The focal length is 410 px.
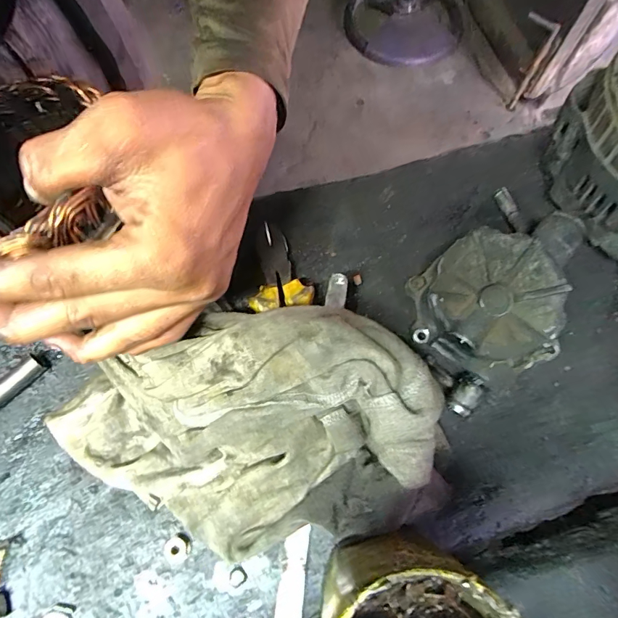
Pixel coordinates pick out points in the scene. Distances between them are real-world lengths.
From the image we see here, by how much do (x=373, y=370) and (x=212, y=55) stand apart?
190mm

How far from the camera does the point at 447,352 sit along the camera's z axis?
0.834 ft

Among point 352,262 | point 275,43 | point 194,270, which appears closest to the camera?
point 194,270

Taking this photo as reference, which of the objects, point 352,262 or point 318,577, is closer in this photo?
point 318,577

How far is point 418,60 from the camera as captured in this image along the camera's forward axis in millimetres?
1459

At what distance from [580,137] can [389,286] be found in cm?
15.1

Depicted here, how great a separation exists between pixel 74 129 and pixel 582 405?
32.1 centimetres

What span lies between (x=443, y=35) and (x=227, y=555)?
5.694 feet

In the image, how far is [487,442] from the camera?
25.8 centimetres

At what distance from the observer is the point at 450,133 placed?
4.463ft

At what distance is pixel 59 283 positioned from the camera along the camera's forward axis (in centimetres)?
16.2

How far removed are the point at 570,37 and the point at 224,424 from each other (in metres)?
1.435

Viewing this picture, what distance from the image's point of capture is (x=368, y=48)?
4.842 feet

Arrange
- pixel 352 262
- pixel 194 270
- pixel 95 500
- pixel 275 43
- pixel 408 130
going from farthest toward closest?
pixel 408 130, pixel 352 262, pixel 95 500, pixel 275 43, pixel 194 270

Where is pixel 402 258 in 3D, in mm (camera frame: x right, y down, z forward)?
(70, -38, 307)

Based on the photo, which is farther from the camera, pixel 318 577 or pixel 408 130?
pixel 408 130

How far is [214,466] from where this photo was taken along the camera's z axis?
24.0cm

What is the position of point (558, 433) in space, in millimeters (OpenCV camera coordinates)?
(162, 81, 264)

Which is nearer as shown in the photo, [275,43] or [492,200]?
[275,43]

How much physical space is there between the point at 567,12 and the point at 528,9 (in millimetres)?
176

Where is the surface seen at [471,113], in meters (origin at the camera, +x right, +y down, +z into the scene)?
(0.536, -0.646, 1.347)

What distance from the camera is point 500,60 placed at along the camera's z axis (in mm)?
1352

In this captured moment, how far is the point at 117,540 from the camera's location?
0.240 metres
